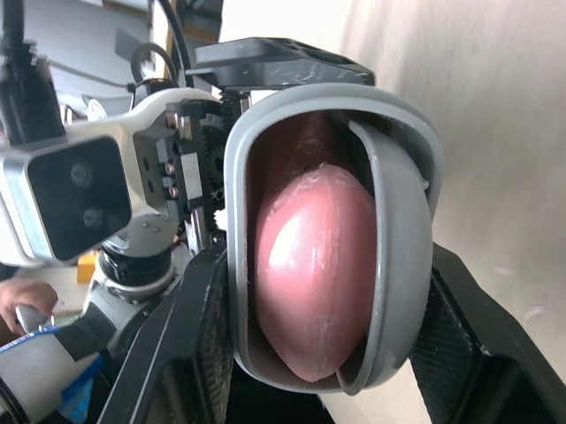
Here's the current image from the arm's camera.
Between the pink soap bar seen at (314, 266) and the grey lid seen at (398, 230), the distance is 1.5 cm.
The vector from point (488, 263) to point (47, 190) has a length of 16.4 cm.
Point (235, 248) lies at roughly 6.7 cm from the camera.
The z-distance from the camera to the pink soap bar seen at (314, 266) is 5.8 cm.
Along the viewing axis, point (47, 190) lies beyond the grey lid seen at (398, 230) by 6.2 cm.
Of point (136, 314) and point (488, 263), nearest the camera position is point (488, 263).
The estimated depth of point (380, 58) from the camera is 20.7 cm.
